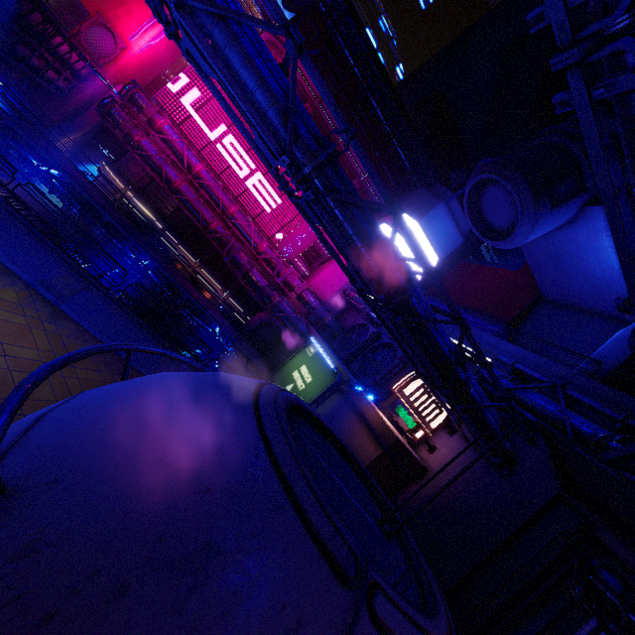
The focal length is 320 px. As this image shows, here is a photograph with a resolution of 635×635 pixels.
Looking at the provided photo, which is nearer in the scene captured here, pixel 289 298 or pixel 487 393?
pixel 487 393

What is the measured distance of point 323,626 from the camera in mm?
2373

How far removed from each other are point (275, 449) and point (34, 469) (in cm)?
211

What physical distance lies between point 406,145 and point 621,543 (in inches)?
1925

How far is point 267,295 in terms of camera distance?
2914 centimetres

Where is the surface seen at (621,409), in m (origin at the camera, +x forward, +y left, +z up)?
(14.29, -13.69, -4.13)

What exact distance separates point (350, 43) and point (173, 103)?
81.5 ft

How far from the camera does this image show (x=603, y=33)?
12.4ft

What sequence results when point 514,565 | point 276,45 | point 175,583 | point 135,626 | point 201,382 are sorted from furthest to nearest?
point 276,45 → point 514,565 → point 201,382 → point 175,583 → point 135,626

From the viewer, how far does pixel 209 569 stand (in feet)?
7.56

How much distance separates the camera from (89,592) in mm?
2084

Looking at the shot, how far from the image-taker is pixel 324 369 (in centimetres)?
2408

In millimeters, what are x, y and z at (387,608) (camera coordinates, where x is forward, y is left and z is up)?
(2768, -610, -2538)

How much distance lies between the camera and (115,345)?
465 centimetres

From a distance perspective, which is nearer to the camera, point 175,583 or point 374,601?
point 175,583

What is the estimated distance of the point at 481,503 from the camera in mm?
14602

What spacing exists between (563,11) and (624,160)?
911 inches

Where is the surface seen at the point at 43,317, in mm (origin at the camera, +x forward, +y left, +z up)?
(9750, 8425, -15)

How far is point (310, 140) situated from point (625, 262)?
7.37 m

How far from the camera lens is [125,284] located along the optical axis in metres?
36.9

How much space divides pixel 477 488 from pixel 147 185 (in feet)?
130

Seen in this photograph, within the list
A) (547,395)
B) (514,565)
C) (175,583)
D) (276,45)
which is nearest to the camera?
(175,583)

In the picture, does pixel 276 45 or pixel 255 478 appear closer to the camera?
pixel 255 478
